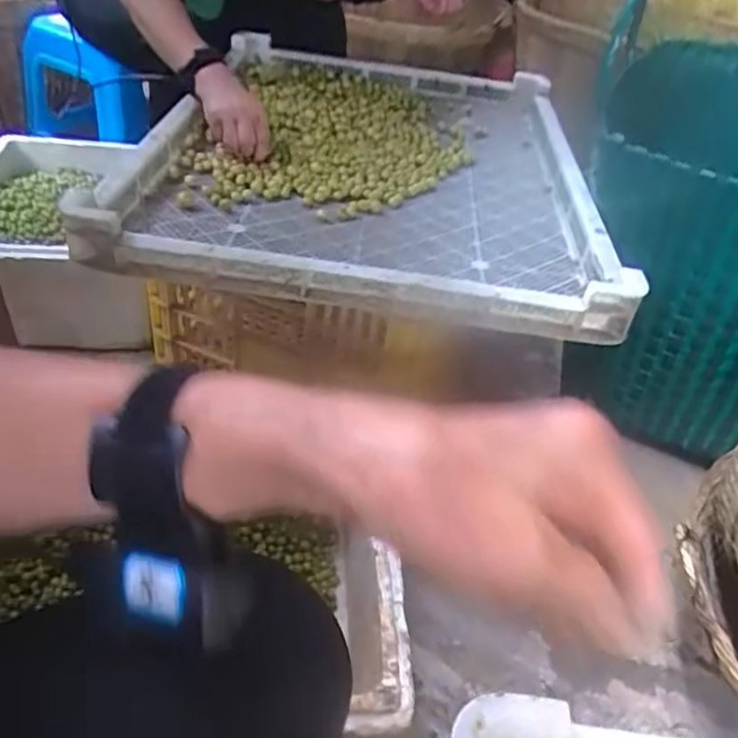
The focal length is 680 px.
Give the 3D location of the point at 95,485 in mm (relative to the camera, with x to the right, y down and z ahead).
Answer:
(-101, 43, 249)

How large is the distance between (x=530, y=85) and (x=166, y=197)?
786mm

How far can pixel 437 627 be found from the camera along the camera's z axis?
79.9cm

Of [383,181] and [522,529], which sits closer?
[522,529]

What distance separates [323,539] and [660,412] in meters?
0.553

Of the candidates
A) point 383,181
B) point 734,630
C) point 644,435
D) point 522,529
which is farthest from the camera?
point 644,435

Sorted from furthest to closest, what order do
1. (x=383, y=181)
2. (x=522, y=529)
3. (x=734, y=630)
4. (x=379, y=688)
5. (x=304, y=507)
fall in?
(x=383, y=181) → (x=734, y=630) → (x=379, y=688) → (x=304, y=507) → (x=522, y=529)

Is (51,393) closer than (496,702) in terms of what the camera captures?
Yes

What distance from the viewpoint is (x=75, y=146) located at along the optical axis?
1.296m

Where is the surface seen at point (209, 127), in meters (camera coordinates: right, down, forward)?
(-0.222, -0.335, 0.941)

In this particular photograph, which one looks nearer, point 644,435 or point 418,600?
point 418,600

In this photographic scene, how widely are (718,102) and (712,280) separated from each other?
73.2cm

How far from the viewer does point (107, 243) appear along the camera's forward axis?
0.706 m

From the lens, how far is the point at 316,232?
84.4 centimetres

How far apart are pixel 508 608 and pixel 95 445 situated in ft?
2.222

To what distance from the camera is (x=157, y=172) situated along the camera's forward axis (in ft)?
2.857

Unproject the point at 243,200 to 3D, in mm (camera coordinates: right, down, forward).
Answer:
(-161, -217, 872)

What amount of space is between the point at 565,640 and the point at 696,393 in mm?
402

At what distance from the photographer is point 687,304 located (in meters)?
0.869

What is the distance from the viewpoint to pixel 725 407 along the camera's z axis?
957mm

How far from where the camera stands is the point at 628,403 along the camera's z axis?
1046mm

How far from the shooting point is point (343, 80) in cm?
125.7

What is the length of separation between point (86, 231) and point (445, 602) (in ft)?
1.898
